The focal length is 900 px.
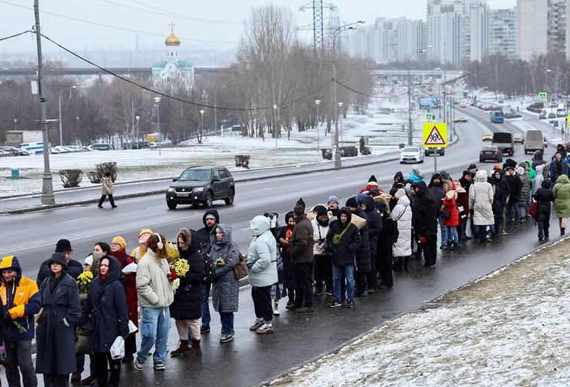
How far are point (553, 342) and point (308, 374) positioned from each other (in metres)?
2.73

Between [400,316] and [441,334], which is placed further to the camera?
[400,316]

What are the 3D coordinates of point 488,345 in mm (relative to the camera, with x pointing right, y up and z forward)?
(2213, -1655, 9828)

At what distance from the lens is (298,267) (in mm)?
13840

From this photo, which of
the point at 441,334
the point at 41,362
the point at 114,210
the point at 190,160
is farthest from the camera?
the point at 190,160

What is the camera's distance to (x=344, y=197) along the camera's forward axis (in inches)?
1391

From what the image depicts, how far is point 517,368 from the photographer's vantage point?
8335 millimetres

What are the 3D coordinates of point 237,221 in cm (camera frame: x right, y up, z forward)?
(-145, -85, 2772)

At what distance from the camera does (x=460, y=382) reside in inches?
325

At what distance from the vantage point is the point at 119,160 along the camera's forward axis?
223 ft

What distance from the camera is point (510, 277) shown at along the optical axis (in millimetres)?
16031

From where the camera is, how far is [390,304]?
14531 millimetres

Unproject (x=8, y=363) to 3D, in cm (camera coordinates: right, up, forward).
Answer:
(-282, -173, 916)

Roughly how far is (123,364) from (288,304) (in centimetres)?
391

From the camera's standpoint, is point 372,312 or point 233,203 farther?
point 233,203

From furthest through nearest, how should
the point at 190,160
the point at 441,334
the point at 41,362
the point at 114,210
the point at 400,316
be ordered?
the point at 190,160
the point at 114,210
the point at 400,316
the point at 441,334
the point at 41,362

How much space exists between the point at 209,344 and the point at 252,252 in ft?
4.60

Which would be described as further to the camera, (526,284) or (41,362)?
(526,284)

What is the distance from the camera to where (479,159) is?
68.9 meters

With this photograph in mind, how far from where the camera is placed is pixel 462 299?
1426 cm

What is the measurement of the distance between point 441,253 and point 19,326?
12.5 meters

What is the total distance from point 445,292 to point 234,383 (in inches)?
237

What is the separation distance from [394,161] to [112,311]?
62212mm
